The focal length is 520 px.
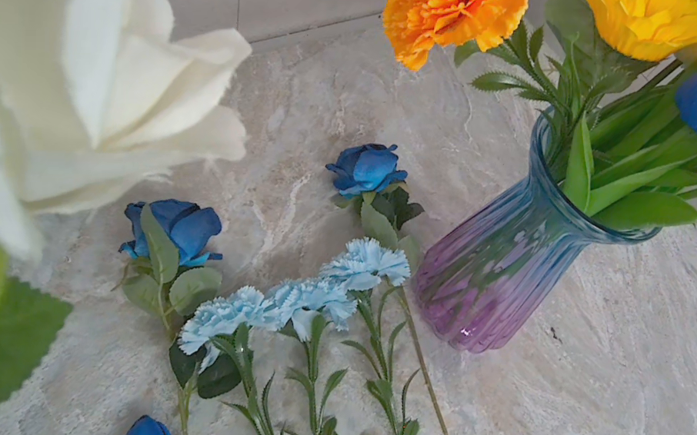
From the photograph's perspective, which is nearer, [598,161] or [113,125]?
[113,125]

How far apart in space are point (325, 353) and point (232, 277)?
0.095 m

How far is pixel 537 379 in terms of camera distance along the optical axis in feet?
1.538

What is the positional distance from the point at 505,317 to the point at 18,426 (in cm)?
33.7

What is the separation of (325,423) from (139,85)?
36.1cm

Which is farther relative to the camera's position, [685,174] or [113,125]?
[685,174]

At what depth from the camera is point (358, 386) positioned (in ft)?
1.418

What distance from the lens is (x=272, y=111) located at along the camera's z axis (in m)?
0.536

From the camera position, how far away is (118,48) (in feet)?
0.275

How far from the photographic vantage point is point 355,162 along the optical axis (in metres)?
0.474

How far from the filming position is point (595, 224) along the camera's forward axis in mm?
296

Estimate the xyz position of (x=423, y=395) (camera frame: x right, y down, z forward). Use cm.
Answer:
(6.5, 13.7, 44.1)

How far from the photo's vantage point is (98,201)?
0.097 m

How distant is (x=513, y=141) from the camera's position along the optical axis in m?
0.595

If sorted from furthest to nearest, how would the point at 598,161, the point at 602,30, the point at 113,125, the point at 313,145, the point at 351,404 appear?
the point at 313,145, the point at 351,404, the point at 598,161, the point at 602,30, the point at 113,125

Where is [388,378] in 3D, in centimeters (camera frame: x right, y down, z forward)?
(3.4, 11.8, 42.2)

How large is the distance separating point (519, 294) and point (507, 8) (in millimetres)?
232

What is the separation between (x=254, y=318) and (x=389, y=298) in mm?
125

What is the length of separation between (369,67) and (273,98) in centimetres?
12.5

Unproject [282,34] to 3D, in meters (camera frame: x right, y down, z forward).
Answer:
(-0.075, -0.203, 0.607)

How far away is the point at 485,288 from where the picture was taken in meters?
0.393

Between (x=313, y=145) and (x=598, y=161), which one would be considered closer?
(x=598, y=161)

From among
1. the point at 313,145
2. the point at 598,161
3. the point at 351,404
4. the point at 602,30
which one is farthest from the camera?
the point at 313,145
